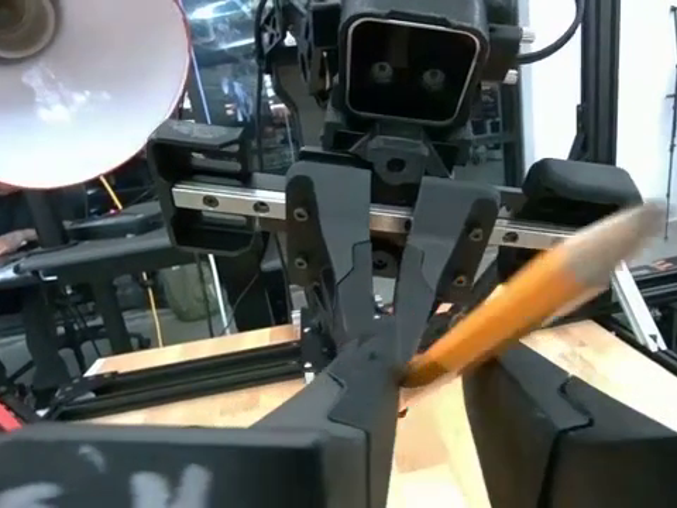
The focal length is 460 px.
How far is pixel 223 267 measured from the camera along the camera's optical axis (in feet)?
3.025

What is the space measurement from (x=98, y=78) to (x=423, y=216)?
21.6 centimetres

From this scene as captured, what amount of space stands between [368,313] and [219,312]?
0.840m

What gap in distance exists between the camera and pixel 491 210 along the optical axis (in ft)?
0.524

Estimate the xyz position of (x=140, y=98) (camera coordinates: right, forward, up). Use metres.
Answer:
(-0.116, 0.279, 0.092)

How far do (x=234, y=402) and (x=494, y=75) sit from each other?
1.704 feet

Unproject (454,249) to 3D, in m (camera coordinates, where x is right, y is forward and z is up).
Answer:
(0.041, 0.158, 0.002)

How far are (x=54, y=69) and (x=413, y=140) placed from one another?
0.688 ft

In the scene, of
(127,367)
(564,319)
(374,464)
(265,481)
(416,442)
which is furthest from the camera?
(127,367)

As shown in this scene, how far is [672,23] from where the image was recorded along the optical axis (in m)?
2.738

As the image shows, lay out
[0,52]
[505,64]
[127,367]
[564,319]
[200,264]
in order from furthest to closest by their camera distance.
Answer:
[200,264], [127,367], [564,319], [0,52], [505,64]

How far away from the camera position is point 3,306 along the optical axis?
2299 mm

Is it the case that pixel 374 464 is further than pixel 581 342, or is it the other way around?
pixel 581 342

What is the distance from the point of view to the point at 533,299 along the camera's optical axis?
6.6 centimetres

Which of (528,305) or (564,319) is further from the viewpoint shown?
(564,319)

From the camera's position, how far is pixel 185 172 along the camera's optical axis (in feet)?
0.607

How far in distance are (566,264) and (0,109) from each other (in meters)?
0.274

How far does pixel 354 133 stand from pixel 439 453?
14.16 inches

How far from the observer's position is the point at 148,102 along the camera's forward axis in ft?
0.921

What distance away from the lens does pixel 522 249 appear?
19.2 centimetres

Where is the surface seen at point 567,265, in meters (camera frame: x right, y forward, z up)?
(0.032, 0.062, -0.002)

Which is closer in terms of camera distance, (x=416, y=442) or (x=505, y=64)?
(x=505, y=64)

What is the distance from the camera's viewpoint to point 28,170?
9.48 inches
